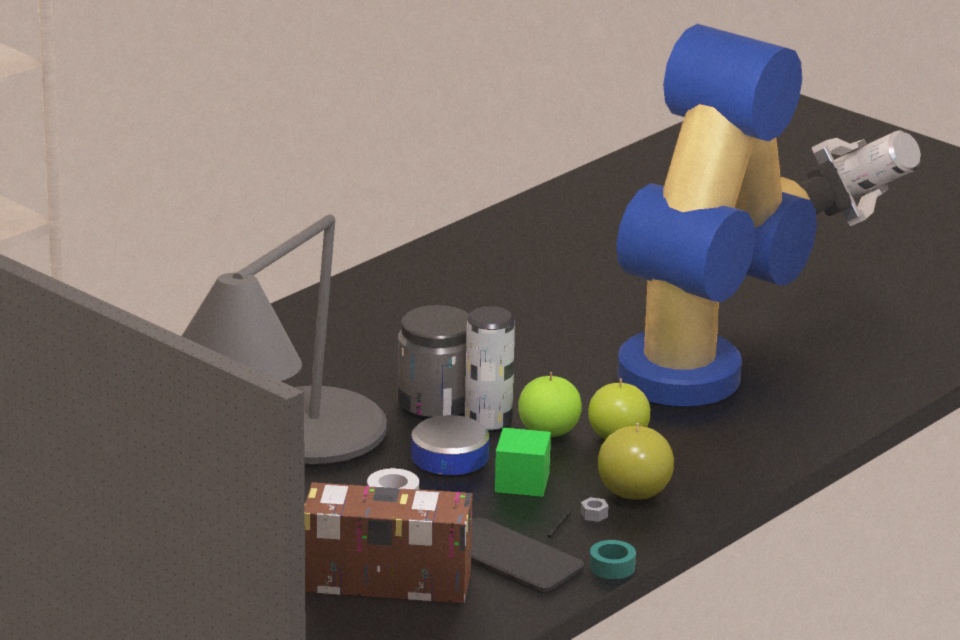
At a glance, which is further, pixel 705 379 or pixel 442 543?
pixel 705 379

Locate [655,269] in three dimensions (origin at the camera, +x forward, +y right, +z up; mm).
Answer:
(3545, 197, 57)

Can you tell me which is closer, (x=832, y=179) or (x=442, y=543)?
(x=442, y=543)

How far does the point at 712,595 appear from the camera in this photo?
503.0 centimetres

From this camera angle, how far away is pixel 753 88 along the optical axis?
3480 millimetres

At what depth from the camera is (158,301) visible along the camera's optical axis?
5943mm

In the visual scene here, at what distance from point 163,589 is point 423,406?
2.191ft

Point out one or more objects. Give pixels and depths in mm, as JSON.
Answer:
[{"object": "can", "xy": [879, 162], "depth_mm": 3850}]

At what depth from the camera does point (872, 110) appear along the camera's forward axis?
22.490 ft

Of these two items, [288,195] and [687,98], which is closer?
[687,98]

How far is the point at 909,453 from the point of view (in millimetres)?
5466

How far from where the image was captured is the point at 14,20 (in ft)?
23.748

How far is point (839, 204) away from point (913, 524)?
1.523m

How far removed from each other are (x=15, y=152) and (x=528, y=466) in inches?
132.81

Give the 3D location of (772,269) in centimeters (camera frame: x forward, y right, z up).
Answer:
(369.6, 34.3, 5.9)

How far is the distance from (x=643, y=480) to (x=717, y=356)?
31.6cm

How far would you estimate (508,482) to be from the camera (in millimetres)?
3395

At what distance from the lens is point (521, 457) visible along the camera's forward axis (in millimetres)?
3380
